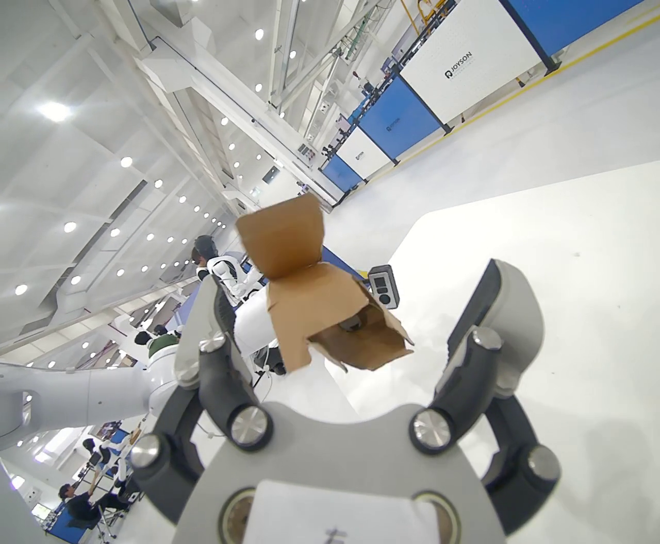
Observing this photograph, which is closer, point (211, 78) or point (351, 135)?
point (211, 78)

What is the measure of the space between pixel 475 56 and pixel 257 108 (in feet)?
11.923

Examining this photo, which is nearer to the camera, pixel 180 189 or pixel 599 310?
pixel 599 310

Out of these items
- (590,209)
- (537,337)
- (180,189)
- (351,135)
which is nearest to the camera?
(537,337)

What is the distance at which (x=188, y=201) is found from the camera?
6.413 m

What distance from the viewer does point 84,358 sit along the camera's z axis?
5.208 meters

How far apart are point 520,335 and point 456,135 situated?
13.694 feet

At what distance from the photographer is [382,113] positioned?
4.256m

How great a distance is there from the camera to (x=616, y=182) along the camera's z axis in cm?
39.1

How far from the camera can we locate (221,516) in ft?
0.149

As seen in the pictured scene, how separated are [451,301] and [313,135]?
6.877 metres

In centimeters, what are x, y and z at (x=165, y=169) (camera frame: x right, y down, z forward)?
(-381.2, -206.4, 521.7)

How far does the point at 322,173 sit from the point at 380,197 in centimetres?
233.4

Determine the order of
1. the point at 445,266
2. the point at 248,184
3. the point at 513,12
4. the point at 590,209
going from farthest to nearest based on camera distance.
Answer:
the point at 248,184 > the point at 513,12 > the point at 445,266 > the point at 590,209

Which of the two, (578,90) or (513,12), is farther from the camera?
(513,12)

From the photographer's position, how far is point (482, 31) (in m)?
2.480

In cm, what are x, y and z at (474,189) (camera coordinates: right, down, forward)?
(118.3, -63.7, 215.3)

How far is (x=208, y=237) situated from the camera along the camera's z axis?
2327 millimetres

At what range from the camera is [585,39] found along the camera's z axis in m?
2.102

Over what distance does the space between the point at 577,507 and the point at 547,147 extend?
2.279m

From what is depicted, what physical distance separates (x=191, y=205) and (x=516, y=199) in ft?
24.692

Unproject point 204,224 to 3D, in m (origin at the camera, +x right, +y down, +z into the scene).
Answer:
(-3.795, -1.084, 6.889)

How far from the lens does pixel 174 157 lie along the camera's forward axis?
522.5cm
